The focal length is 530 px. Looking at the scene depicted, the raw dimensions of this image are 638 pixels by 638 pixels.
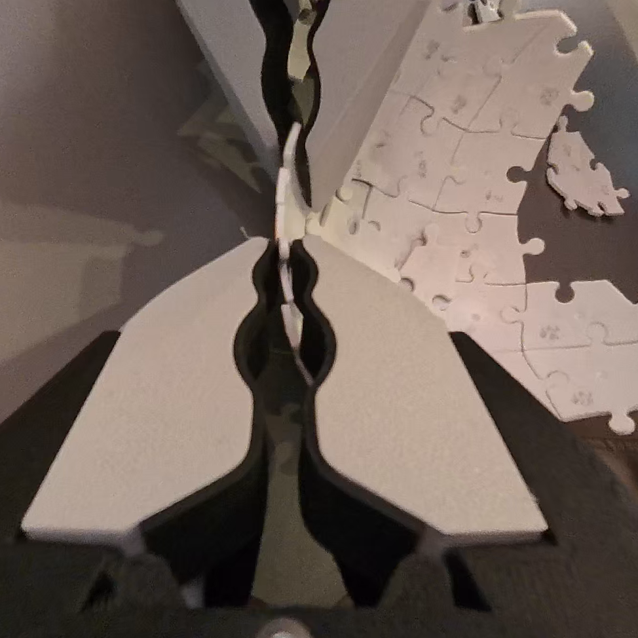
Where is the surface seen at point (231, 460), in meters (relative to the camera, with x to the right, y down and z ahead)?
(-0.012, 0.019, 0.072)

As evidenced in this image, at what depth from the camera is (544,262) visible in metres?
0.230

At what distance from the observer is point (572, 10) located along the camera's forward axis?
291 millimetres

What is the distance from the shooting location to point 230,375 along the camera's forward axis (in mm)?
85

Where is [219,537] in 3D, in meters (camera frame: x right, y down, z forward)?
(-0.014, 0.029, 0.072)

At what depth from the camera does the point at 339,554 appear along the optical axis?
7.7 cm

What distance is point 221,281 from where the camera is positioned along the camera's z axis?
0.106m

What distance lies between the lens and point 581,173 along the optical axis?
0.256 m

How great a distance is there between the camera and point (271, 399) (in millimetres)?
151

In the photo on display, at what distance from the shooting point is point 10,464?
0.070 metres

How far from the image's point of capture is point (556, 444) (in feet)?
0.253
